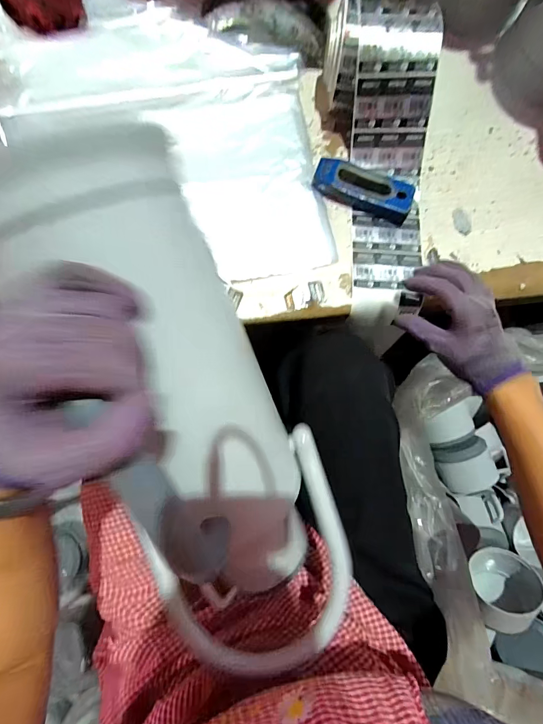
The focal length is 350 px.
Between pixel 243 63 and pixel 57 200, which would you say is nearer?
pixel 57 200

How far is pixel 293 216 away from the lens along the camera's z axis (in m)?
0.489

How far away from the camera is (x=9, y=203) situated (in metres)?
0.194

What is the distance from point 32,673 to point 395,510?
395 mm

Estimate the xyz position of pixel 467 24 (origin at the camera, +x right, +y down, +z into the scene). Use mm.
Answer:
(312, -528, 575)

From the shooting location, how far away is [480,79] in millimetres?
561

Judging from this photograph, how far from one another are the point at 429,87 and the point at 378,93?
65 mm

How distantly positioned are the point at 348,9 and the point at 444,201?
0.256m

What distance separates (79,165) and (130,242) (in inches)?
1.79

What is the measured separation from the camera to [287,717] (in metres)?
0.239

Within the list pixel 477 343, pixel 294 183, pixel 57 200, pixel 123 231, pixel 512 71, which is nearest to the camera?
pixel 57 200

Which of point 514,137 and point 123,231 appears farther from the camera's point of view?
point 514,137

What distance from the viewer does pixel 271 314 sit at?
0.469 m

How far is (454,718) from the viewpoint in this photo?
0.227 metres

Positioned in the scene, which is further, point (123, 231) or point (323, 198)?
point (323, 198)

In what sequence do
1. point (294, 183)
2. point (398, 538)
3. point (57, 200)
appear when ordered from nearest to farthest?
point (57, 200) < point (398, 538) < point (294, 183)

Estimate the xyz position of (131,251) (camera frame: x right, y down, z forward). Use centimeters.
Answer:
(-8.6, -6.8, 23.2)

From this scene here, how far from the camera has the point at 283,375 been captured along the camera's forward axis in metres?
0.521

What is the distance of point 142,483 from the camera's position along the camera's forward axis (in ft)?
0.639

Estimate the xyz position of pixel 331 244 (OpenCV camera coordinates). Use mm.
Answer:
(85, -158, 490)

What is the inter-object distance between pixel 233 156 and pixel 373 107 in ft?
0.642

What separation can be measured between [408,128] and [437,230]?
0.139 m

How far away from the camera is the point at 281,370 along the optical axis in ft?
1.701
